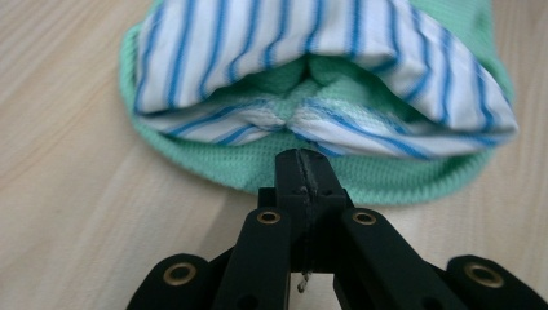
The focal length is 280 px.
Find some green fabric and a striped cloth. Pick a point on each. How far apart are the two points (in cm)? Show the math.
Green fabric: at (383, 181), depth: about 9.9 cm
Striped cloth: at (213, 41), depth: about 9.2 cm
Difference in the image plane: about 7.5 cm
Depth difference = 9.9 - 9.2 = 0.7 cm
Straight-line distance = sqrt(difference in the image plane^2 + depth difference^2) = sqrt(7.5^2 + 0.7^2) = 7.5 cm
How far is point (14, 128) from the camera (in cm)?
11.7
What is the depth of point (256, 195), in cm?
9.8
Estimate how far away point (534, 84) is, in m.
0.150
